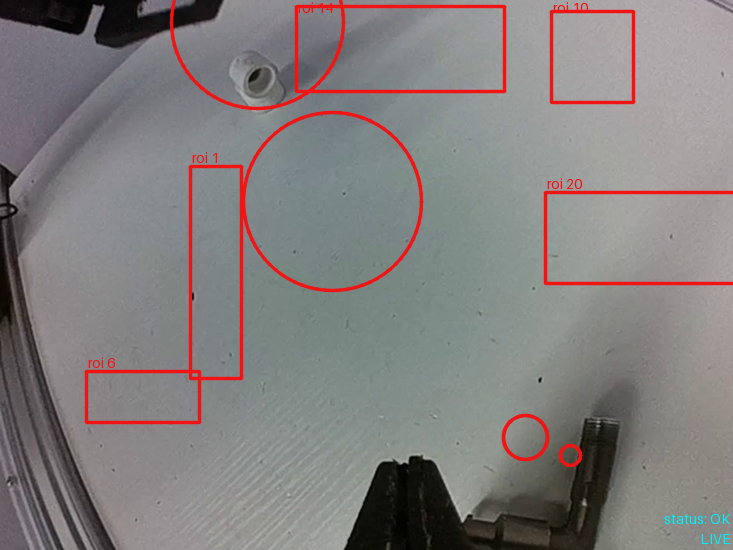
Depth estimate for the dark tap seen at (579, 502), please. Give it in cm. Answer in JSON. {"value_cm": 19.1}
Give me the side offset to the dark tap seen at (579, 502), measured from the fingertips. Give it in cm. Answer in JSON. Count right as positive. {"right_cm": 8.5}
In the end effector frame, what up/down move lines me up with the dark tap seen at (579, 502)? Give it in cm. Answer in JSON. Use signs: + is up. {"up_cm": -10.9}
